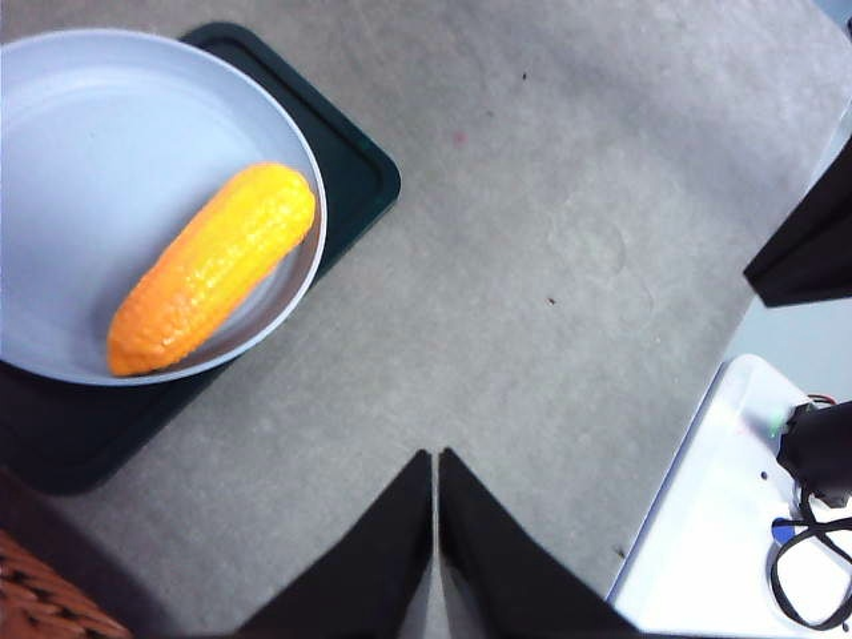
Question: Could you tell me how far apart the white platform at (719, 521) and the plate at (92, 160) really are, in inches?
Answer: They're about 17 inches apart.

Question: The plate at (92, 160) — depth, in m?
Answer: Roughly 0.34 metres.

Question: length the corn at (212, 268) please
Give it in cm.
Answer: That's around 13 centimetres.

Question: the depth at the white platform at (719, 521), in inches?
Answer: 16 inches from the camera.

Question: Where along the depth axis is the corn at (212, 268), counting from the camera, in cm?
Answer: It's about 29 centimetres away.

